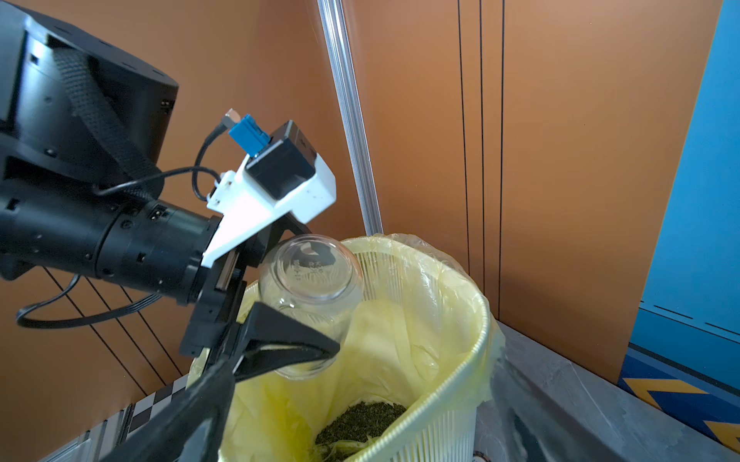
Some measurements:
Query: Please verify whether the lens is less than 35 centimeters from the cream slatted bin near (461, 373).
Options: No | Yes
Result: Yes
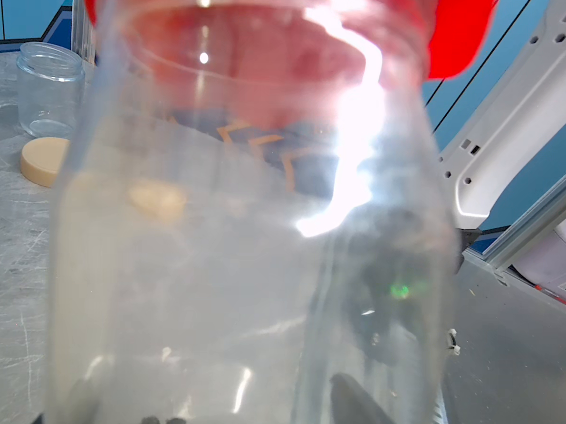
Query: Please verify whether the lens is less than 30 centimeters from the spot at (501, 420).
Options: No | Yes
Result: No
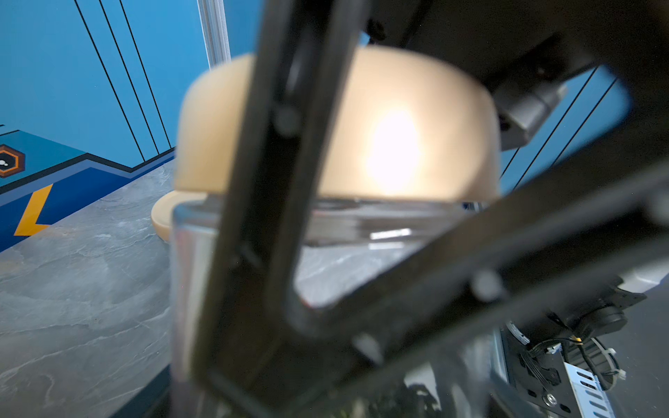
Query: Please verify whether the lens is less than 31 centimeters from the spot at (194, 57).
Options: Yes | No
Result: No
